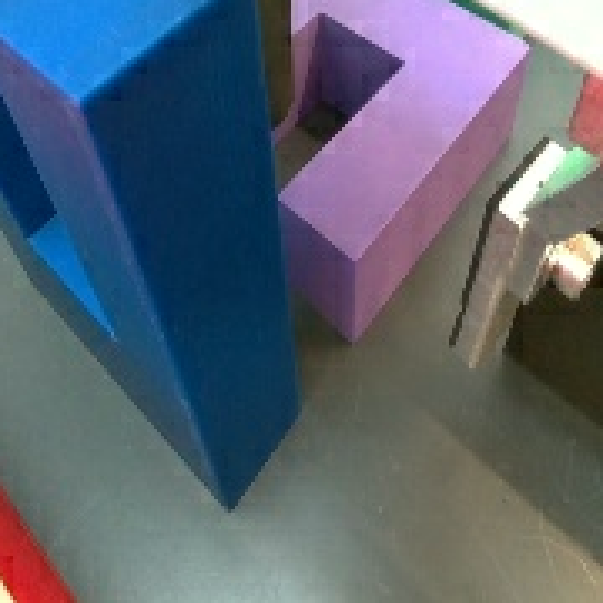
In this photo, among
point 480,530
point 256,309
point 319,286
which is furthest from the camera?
point 319,286

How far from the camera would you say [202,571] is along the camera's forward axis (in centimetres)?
13.6

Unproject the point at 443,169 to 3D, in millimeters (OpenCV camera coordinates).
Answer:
(45, -31, 164)

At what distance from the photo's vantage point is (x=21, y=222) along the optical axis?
5.64 inches

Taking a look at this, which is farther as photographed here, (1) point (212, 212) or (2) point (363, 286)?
(2) point (363, 286)

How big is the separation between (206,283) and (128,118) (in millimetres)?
31

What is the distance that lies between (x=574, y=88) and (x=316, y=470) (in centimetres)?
16.8

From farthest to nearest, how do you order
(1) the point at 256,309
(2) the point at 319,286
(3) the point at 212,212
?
(2) the point at 319,286
(1) the point at 256,309
(3) the point at 212,212

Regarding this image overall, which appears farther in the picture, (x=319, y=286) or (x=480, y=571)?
(x=319, y=286)

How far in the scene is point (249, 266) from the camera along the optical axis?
0.10 metres

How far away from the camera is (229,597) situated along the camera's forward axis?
0.13m

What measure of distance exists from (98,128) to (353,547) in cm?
10.2

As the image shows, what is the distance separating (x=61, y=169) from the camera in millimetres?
82

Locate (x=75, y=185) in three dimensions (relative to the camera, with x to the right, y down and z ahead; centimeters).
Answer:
(-3.5, -1.3, 8.2)

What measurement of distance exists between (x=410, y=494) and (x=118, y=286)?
88 mm

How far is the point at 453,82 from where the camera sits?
0.575ft

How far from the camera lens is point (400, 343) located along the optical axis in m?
0.16

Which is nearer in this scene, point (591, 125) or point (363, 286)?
point (591, 125)

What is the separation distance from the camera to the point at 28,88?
74 mm

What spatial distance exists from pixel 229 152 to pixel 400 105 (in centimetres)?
9.9

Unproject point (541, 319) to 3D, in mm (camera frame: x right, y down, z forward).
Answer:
(66, 4, 142)

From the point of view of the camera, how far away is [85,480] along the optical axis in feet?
0.49

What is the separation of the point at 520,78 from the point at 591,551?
0.12m
